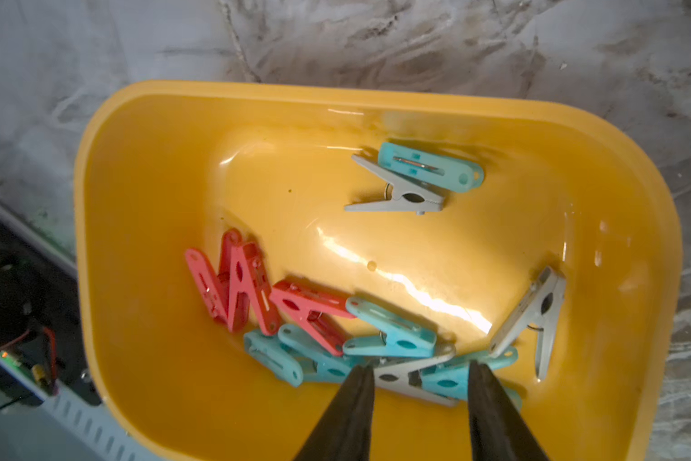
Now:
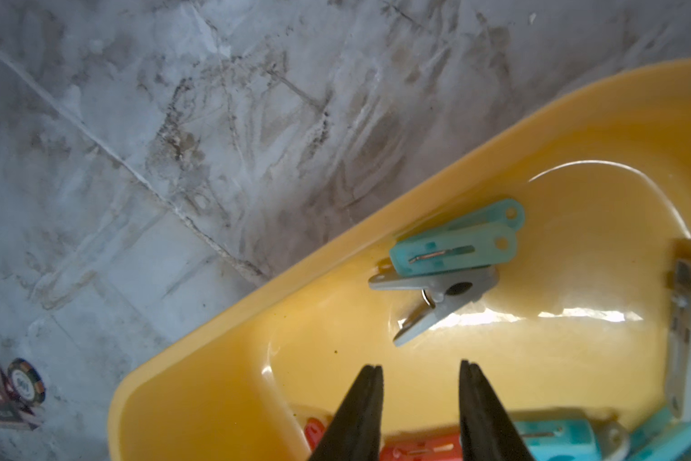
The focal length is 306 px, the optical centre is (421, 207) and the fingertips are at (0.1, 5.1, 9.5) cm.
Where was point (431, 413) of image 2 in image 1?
[333, 275]
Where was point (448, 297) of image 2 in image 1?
[403, 199]
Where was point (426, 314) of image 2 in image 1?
[379, 201]
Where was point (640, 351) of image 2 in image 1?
[492, 308]
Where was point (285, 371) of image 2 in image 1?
[236, 180]
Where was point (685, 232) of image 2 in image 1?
[563, 254]
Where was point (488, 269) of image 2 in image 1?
[440, 197]
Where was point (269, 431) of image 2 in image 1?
[197, 219]
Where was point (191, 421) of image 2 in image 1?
[157, 156]
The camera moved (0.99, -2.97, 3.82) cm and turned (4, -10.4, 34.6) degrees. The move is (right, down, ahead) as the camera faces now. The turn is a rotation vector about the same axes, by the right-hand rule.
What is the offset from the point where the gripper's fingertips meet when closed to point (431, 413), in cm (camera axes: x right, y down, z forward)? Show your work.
Match in image 1: (333, 275)
Lens distortion: small, but non-square pixels can throw off triangulation
Estimated depth ≈ 15.1 cm
Right of the camera ≈ 0.5 cm
Down from the camera ≈ 9.5 cm
Offset = (right, down, depth) − fingertips = (0.5, 9.5, 15.1) − (0.1, 5.1, 9.5) = (0.4, 4.4, 5.6) cm
Is that point where the fingertips would close? no
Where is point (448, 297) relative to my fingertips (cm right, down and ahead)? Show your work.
Match in image 1: (403, 199)
Lens distortion: small, but non-square pixels can throw off triangulation
Estimated depth ≈ 12.6 cm
Right of the camera ≈ 1.1 cm
Down from the camera ≈ 3.5 cm
Offset = (right, down, depth) − fingertips = (1.1, 3.5, 12.6) − (0.1, 5.1, 9.5) = (1.0, -1.6, 3.1) cm
Is that point where the fingertips would close? no
